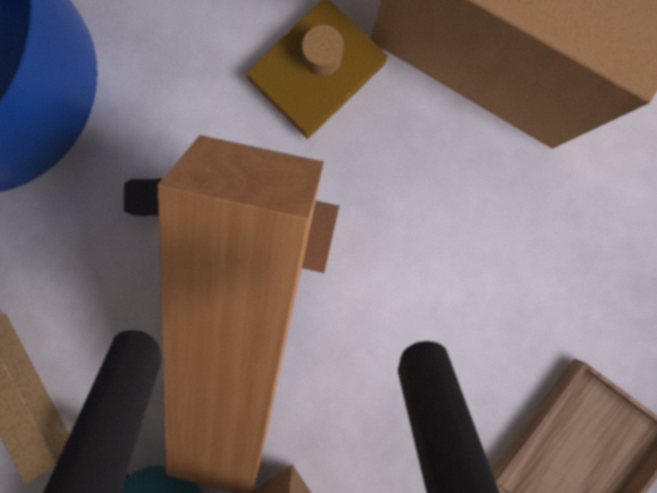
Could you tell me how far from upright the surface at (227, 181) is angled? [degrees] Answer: About 39°
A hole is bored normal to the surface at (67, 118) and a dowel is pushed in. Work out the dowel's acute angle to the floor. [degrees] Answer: About 5°
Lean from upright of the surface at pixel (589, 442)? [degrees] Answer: About 90°
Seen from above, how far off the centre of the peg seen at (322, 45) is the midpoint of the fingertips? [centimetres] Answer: About 17.8cm
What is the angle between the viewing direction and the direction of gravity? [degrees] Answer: About 3°
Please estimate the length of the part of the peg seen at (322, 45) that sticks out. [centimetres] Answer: About 2.0cm
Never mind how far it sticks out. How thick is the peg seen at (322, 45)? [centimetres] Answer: About 2.9cm
